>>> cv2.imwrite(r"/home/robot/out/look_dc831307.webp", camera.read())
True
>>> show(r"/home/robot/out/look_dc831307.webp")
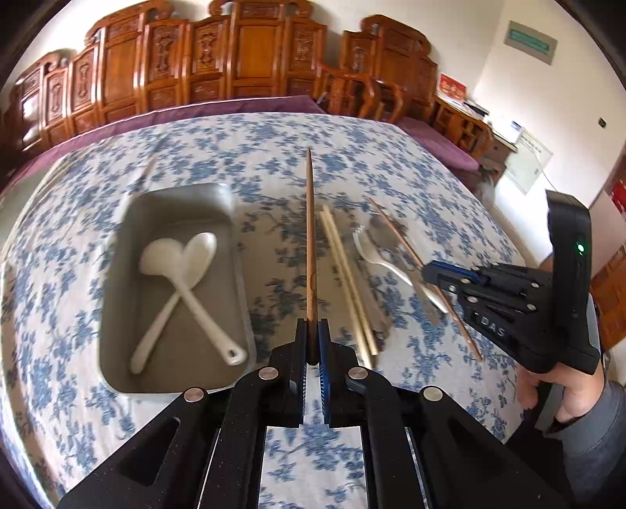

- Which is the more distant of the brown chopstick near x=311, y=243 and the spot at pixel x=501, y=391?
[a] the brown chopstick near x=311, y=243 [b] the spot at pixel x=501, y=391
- b
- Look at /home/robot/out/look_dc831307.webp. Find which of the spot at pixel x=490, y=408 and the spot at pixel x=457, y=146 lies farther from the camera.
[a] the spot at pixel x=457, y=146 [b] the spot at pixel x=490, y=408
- a
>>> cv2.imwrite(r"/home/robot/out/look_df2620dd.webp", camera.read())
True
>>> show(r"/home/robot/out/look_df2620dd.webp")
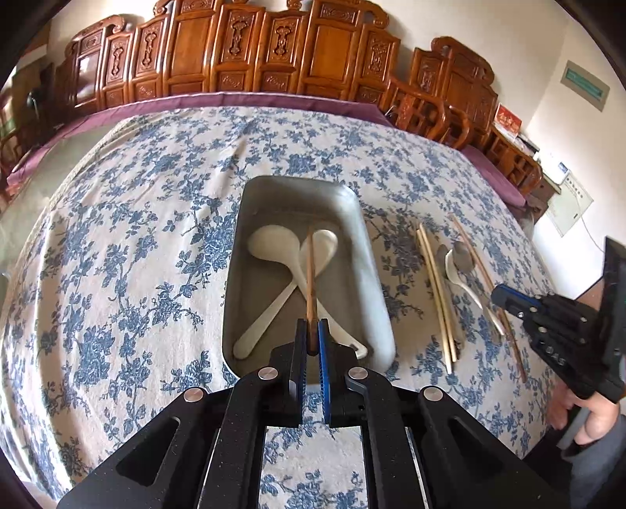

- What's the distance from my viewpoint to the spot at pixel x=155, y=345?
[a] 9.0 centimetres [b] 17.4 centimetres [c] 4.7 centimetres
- b
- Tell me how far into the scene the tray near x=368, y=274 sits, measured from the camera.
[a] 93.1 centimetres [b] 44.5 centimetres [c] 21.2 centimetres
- c
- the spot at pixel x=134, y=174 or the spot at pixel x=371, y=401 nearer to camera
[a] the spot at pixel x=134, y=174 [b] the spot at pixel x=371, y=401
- b
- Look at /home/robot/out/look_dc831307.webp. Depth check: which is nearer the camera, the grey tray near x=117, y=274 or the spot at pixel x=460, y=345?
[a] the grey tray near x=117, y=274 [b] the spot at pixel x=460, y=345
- a
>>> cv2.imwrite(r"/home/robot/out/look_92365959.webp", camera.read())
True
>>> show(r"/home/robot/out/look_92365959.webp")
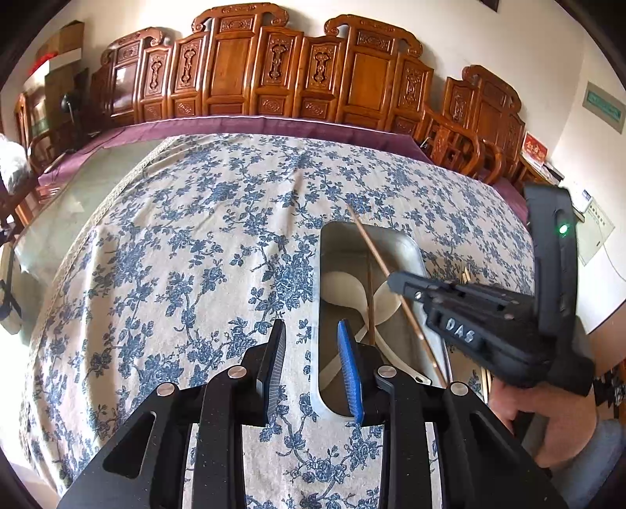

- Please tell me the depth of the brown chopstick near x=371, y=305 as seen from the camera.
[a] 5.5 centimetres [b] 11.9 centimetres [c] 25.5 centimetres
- c
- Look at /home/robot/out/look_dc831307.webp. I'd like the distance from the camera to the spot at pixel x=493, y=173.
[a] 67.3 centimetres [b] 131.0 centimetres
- b
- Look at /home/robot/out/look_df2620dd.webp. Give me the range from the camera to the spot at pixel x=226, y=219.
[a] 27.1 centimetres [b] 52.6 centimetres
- a
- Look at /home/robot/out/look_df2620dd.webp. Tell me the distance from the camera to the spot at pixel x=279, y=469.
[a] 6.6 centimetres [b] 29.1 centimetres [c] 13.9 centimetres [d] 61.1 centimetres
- c
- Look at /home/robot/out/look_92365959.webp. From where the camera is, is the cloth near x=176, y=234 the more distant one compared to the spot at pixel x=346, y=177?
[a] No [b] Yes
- a
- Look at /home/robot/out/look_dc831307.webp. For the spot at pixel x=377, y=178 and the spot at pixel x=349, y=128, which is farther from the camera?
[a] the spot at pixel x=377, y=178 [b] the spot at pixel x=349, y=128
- b
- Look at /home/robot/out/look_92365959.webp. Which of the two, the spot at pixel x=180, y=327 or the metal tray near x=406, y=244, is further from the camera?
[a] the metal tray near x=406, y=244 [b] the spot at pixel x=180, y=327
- a
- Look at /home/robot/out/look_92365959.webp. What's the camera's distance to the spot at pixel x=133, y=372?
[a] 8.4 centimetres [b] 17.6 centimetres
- b
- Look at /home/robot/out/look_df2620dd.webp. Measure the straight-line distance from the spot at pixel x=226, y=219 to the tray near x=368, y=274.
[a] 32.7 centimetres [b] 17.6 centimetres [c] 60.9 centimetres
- b
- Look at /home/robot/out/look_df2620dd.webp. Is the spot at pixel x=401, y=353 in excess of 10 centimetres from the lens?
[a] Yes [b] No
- a
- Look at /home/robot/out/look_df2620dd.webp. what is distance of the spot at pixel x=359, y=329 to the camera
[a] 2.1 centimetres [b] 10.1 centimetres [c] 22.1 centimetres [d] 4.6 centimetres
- c
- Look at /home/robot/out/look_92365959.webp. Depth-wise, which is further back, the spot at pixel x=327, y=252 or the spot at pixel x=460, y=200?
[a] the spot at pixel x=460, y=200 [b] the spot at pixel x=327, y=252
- a
